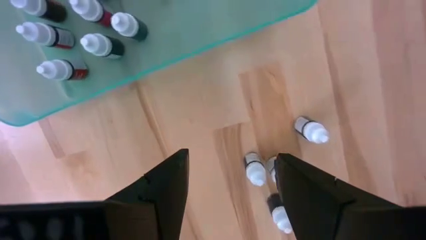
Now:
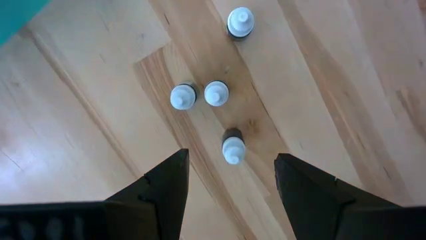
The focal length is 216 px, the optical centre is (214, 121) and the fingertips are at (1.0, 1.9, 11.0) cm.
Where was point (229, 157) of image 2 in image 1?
[281, 227]
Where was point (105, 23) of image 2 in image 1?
[202, 95]
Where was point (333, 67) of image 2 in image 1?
[364, 167]
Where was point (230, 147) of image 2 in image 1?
[282, 218]
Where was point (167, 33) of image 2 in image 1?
[248, 114]
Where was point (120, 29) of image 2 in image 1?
[213, 102]
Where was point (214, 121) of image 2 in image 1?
[264, 185]
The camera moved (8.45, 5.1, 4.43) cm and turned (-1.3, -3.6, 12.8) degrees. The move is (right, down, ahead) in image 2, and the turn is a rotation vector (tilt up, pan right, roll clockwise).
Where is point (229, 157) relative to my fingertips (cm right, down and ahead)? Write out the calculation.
Same point in image 1: (281, 227)
Lens distortion: small
Without the rotation = (281, 227) rotated by (1.3, 3.6, -12.8) degrees = (317, 204)
Shift in x = 317 - 229 = 88 px
Pixels from centre = 317 - 214 = 103 px
Depth = (focal length * move right - pixels from centre * move ahead) / shift = (216 * 8.45 - 103 * 4.43) / 88 = (1825.2 - 456.29) / 88 = 1368.91 / 88 = 15.6 cm
Right of the camera = (x - centre x) * depth / focal length = (229 - 214) * 15.6 / 216 = 1.1 cm
Down from the camera = (y - centre y) * depth / focal length = (157 - 121) * 15.6 / 216 = 2.6 cm
Offset = (right, down, depth) - fingertips = (1.1, 2.6, 15.6) - (1.0, 1.9, 11.0) = (0.1, 0.7, 4.6) cm
Would closing now pinch that exact spot? no
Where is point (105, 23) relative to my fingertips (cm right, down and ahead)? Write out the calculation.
Same point in image 1: (202, 95)
Lens distortion: small
Without the rotation = (202, 95) rotated by (1.3, 3.6, -12.8) degrees = (209, 92)
Shift in x = 209 - 105 = 104 px
Pixels from centre = 209 - 214 = -5 px
Depth = (focal length * move right - pixels from centre * move ahead) / shift = (216 * 8.45 - (-5) * 4.43) / 104 = (1825.2 - (-22.15)) / 104 = 1847.35 / 104 = 17.8 cm
Right of the camera ≈ -9.1 cm
Down from the camera ≈ -8.2 cm
Offset = (right, down, depth) - fingertips = (-9.1, -8.2, 17.8) - (1.0, 1.9, 11.0) = (-10.1, -10.1, 6.8) cm
Would closing now pinch that exact spot? no
